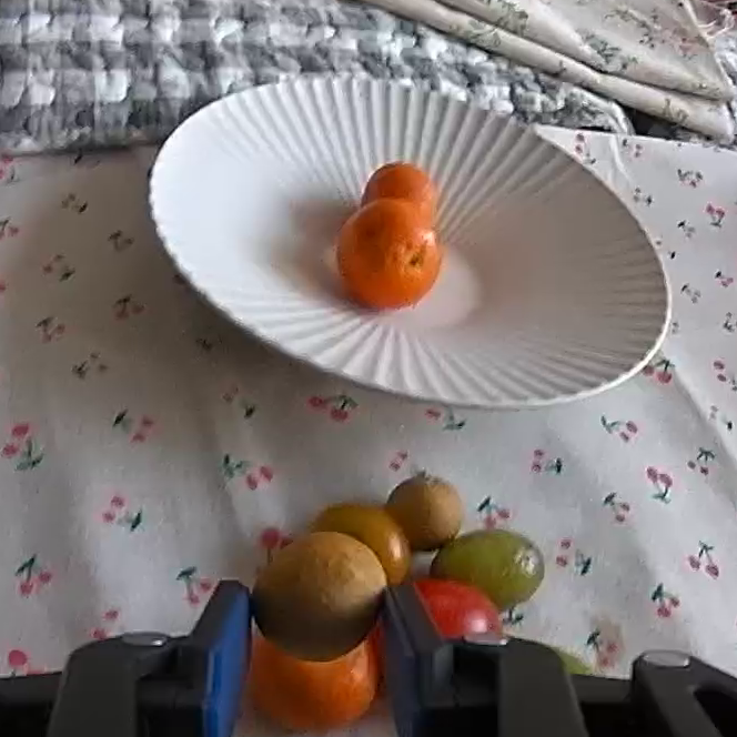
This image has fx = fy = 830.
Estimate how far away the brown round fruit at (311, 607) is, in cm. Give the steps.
Actual size ≈ 2.3 cm
Opposite edges: (289, 651), (347, 536)
Apparent size = √((347 - 289)² + (651 - 536)²) = 129 px
Distance = focal length · actual size / apparent size = 830 · 2.3 / 129 = 14.8 cm
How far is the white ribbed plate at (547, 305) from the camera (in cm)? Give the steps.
Actual size ≈ 21.3 cm
Opposite edges: (156, 161), (666, 325)
Apparent size = √((666 - 156)² + (325 - 161)²) = 536 px
Distance = focal length · actual size / apparent size = 830 · 21.3 / 536 = 33.0 cm
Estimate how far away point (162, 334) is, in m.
0.30
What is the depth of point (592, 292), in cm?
33.4
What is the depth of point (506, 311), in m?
0.34
